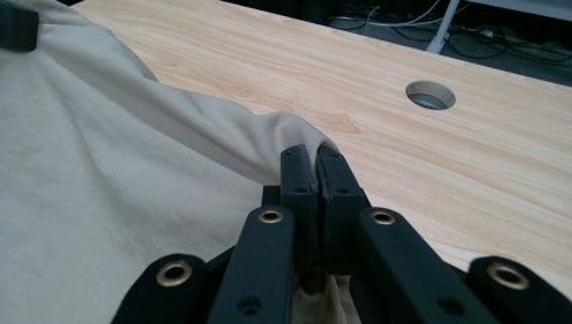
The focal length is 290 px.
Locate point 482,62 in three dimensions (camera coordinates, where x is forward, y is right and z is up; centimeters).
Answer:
(150.7, 102.0, 51.3)

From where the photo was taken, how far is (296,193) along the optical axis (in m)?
0.080

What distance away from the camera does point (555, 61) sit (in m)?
1.495

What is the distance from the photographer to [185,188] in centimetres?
15.0

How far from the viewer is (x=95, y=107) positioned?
0.566ft

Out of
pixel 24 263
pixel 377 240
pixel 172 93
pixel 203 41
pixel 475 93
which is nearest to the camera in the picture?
pixel 377 240

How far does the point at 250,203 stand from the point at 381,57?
0.292 m

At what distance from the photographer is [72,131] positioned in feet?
0.556

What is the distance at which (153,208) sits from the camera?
0.484 ft

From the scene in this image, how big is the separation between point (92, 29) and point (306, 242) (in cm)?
19.4

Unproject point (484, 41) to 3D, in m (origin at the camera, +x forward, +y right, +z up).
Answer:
(1.642, 1.126, 0.681)

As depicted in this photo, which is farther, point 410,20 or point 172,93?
point 410,20

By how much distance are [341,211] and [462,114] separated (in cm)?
26.4

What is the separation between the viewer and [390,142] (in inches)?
10.31

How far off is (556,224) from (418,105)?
146 millimetres

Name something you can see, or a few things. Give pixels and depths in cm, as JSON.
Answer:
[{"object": "cloth", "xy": [122, 176], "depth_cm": 16.1}]

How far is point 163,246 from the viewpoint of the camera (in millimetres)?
134

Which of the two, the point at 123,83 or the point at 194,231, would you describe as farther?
the point at 123,83
